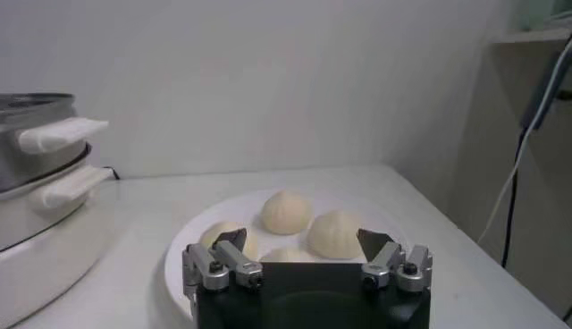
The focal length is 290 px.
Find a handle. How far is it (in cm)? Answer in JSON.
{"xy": [46, 139], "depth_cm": 27.5}
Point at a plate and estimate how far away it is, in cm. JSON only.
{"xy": [239, 209], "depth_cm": 49.4}
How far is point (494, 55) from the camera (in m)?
0.613
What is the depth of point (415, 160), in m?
0.705
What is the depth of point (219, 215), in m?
0.468
